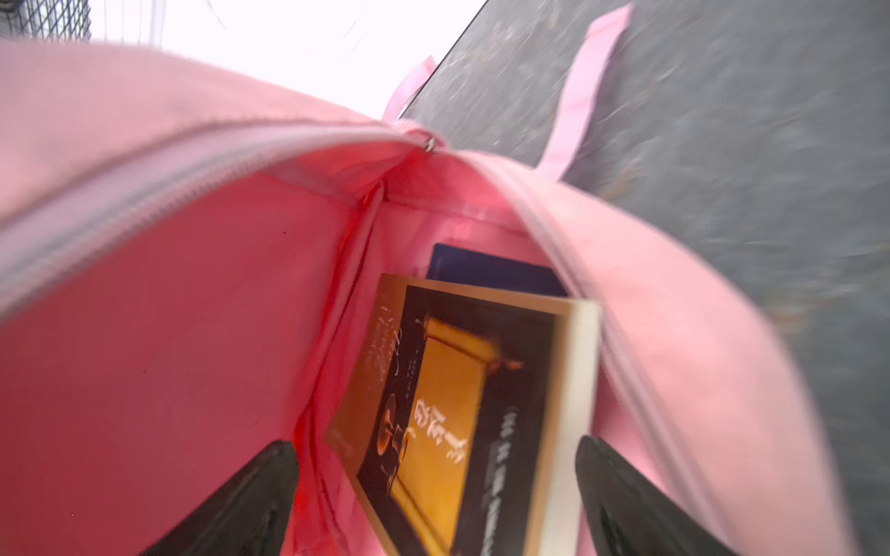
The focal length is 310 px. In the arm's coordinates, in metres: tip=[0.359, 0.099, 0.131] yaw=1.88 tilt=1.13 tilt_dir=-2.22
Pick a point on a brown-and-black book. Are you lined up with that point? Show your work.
Brown-and-black book: at (461, 421)
Going straight down, the gripper lands at: (519, 442)
Gap right in the picture: about -0.029 m
Gap up in the picture: about 0.006 m
Picture right, in the arm's axes = (cos(yaw), sin(yaw)) = (cos(1.88), sin(1.88)) = (-0.304, 0.953)
Picture up, in the arm's axes = (-sin(yaw), cos(yaw)) = (-0.953, -0.304)
Move = gap right * picture right + gap up * picture up = -0.029 * (-0.304, 0.953) + 0.006 * (-0.953, -0.304) = (0.003, -0.029) m
Goal = tip + move = (0.359, 0.099) + (0.003, -0.029) = (0.362, 0.070) m
Distance to move = sqrt(0.003^2 + (-0.029)^2) = 0.029 m
Lined up (within 0.02 m)? 0.029 >= 0.02, so no
